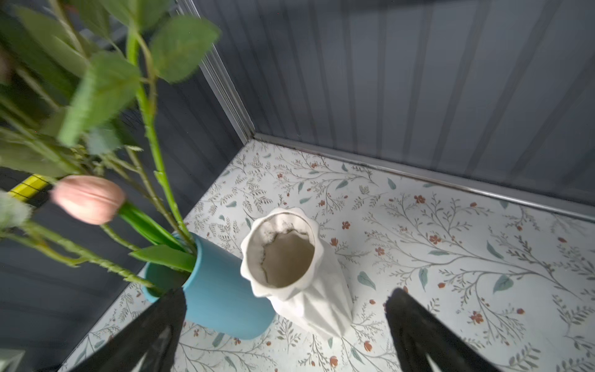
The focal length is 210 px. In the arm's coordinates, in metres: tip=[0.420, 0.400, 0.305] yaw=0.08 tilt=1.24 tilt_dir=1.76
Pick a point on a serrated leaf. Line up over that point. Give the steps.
Serrated leaf: at (110, 83)
Going straight down, the gripper lands at: (345, 361)
Error right in the picture ≈ -0.070 m
Error up in the picture ≈ 0.083 m
Picture right, in the arm's axes = (cos(yaw), sin(yaw)) = (cos(0.08), sin(0.08)) = (0.997, 0.080)
Picture up, in the arm's axes = (-sin(yaw), cos(yaw)) = (-0.080, 0.997)
Move = error right * picture right + error up * picture up = -0.070 * (0.997, 0.080) + 0.083 * (-0.080, 0.997) = (-0.076, 0.077) m
New position = tip + move = (0.420, 0.400) + (-0.076, 0.077) = (0.344, 0.477) m
Length of the move = sqrt((-0.076)^2 + 0.077^2) = 0.108 m
Lined up before moving (within 0.02 m)? 0.108 >= 0.02, so no
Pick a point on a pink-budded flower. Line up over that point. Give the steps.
Pink-budded flower: at (90, 197)
Going straight down, the gripper lands at: (345, 361)
Error right in the picture ≈ -0.153 m
Error up in the picture ≈ 0.078 m
Picture right, in the arm's axes = (cos(yaw), sin(yaw)) = (cos(0.08), sin(0.08)) = (0.997, 0.080)
Picture up, in the arm's axes = (-sin(yaw), cos(yaw)) = (-0.080, 0.997)
Move = error right * picture right + error up * picture up = -0.153 * (0.997, 0.080) + 0.078 * (-0.080, 0.997) = (-0.159, 0.066) m
New position = tip + move = (0.420, 0.400) + (-0.159, 0.066) = (0.261, 0.466) m
Length of the move = sqrt((-0.159)^2 + 0.066^2) = 0.172 m
Lined up before moving (within 0.02 m)? 0.172 >= 0.02, so no
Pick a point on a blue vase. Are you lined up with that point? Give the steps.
Blue vase: at (224, 306)
Going straight down, the gripper lands at: (345, 361)
Error right in the picture ≈ -0.118 m
Error up in the picture ≈ 0.041 m
Picture right, in the arm's axes = (cos(yaw), sin(yaw)) = (cos(0.08), sin(0.08)) = (0.997, 0.080)
Picture up, in the arm's axes = (-sin(yaw), cos(yaw)) = (-0.080, 0.997)
Move = error right * picture right + error up * picture up = -0.118 * (0.997, 0.080) + 0.041 * (-0.080, 0.997) = (-0.121, 0.031) m
New position = tip + move = (0.420, 0.400) + (-0.121, 0.031) = (0.299, 0.431) m
Length of the move = sqrt((-0.121)^2 + 0.031^2) = 0.125 m
Lined up (within 0.02 m)? 0.125 >= 0.02, so no
